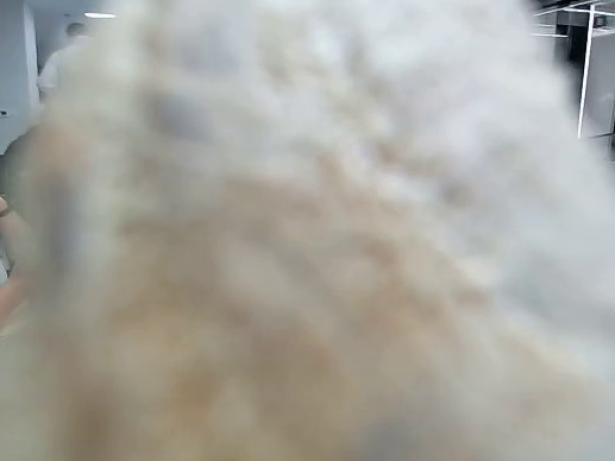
Comparing how far pixel <382, 440> and pixel <218, 13> are from the camera, the nearer is pixel <382, 440>.
Pixel <375, 40> lies at a distance from pixel <399, 209> of about 0.034 m.
Measured point to point, pixel <388, 119> and pixel <189, 166> are 0.033 m apart.
From the lens, pixel <189, 166> is about 0.053 m away.
Relative to the camera, pixel <317, 297> sits at a depth of 0.050 m.
Between pixel <382, 440> and pixel <218, 13>, the distance is 0.069 m.
Pixel <375, 40> is at a depth of 0.066 m.
